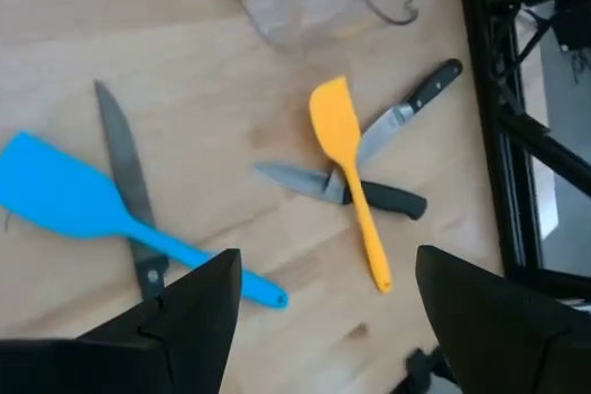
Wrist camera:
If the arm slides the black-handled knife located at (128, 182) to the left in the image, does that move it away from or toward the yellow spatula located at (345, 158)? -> away from
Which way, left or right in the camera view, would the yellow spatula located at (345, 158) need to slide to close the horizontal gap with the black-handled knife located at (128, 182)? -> left
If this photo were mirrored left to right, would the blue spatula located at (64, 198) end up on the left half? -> no
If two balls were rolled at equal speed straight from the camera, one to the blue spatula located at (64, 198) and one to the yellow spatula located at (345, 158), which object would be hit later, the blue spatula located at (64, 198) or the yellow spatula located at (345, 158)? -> the yellow spatula
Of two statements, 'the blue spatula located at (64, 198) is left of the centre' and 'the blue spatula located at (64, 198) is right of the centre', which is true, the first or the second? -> the first
